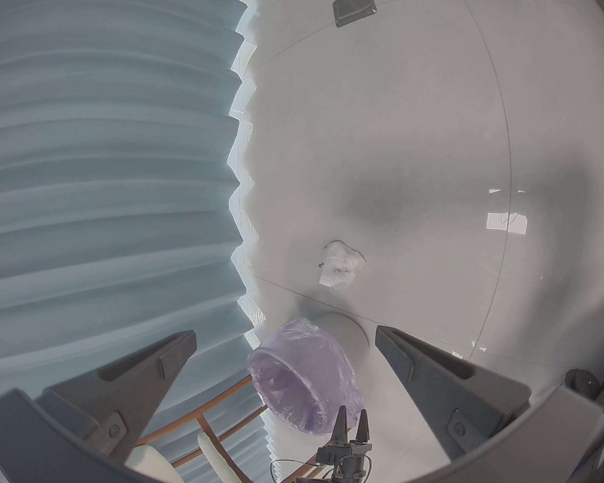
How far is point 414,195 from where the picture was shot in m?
0.338

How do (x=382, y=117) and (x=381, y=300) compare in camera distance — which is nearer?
(x=382, y=117)

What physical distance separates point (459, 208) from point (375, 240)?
0.586ft

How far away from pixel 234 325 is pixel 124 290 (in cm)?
42.4

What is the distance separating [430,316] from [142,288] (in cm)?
76.9

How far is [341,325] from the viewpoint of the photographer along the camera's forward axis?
47.7cm

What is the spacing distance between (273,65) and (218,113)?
0.235 meters

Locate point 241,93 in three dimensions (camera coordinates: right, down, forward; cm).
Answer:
(-20.8, -52.7, 57.2)

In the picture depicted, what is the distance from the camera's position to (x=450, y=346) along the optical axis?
0.330 m

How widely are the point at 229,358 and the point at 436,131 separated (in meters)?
1.009

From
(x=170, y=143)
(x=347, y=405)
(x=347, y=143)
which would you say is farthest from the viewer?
(x=170, y=143)

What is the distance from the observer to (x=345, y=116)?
1.255ft

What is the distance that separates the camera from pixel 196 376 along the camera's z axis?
61.7cm

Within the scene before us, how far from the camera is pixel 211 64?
460mm

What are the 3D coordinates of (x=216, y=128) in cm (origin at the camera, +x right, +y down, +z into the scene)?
(-28.2, -37.6, 55.6)

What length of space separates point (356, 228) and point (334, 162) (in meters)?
0.158

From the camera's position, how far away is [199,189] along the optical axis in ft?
1.893

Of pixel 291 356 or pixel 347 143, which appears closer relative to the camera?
pixel 291 356

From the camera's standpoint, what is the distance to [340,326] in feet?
1.550

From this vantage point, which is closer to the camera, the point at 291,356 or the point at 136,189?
the point at 291,356

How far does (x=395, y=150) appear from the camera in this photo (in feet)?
1.114

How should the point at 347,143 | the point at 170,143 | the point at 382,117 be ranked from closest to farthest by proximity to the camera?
1. the point at 382,117
2. the point at 347,143
3. the point at 170,143

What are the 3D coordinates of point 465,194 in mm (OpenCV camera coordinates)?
(285, -78, 278)
